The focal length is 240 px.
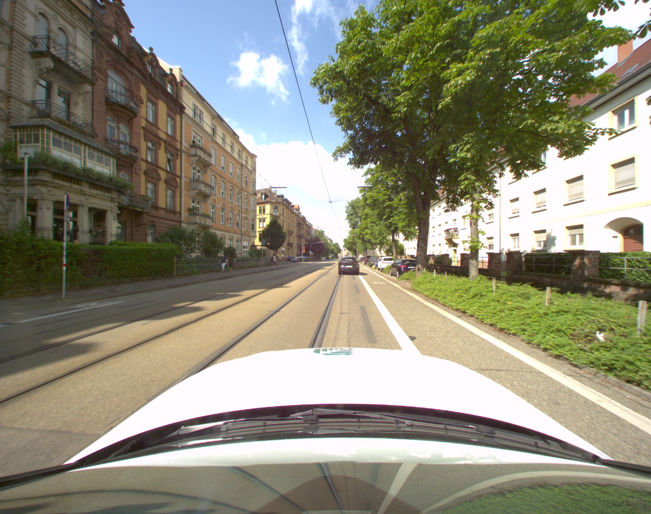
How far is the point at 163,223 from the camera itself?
76.8 feet

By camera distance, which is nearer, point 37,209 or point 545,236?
point 37,209

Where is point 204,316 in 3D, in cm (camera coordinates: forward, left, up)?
(621, 321, -153)

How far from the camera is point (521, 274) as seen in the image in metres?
11.8

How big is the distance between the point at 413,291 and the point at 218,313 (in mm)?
8079

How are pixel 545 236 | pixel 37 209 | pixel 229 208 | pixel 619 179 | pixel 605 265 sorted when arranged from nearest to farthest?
pixel 605 265 < pixel 619 179 < pixel 37 209 < pixel 545 236 < pixel 229 208

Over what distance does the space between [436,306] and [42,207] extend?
21434 mm

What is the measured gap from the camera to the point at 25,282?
8.88m

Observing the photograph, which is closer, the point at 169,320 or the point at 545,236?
the point at 169,320

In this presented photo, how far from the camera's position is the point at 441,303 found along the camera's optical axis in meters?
8.10

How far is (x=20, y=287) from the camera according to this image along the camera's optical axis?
8737mm

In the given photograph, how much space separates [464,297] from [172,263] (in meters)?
17.0

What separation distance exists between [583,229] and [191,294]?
22.0m

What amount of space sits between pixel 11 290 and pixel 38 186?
7.46 meters

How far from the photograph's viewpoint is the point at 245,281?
14961 millimetres

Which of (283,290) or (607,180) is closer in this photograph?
(283,290)

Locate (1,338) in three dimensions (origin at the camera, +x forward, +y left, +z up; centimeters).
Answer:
(442, 595, -149)

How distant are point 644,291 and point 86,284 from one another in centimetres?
2014

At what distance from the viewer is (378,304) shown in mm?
7671

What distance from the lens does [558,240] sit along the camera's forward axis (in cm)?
1665

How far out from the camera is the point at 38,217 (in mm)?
13940

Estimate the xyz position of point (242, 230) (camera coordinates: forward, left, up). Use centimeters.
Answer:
(4065, 1461, 418)

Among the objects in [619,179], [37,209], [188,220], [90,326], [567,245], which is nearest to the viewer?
[90,326]
